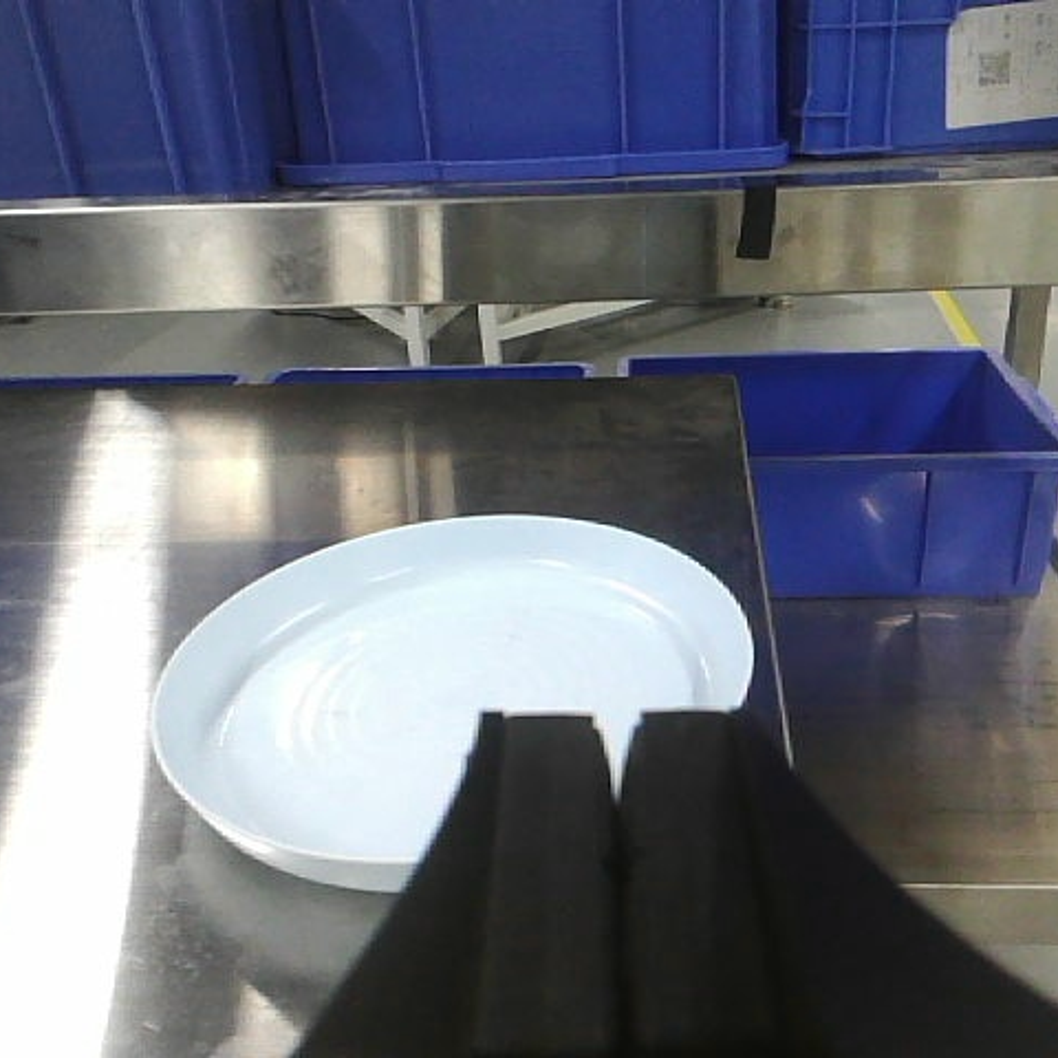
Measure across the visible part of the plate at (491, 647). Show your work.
Actual size ~ 18.0 cm
Endpoints: (193, 804), (675, 551)
Size in pixels = sqrt((675 - 193)**2 + (804 - 551)**2) = 544 px
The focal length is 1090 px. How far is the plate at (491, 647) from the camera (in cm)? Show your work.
Depth = focal length * actual size / size in pixels = 1090 * 18.0 / 544 = 36.1 cm
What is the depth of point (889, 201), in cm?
57.7
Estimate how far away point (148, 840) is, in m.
0.308
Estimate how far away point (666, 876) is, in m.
0.089
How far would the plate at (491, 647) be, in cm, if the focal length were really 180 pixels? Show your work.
Depth = focal length * actual size / size in pixels = 180 * 18.0 / 544 = 6.0 cm
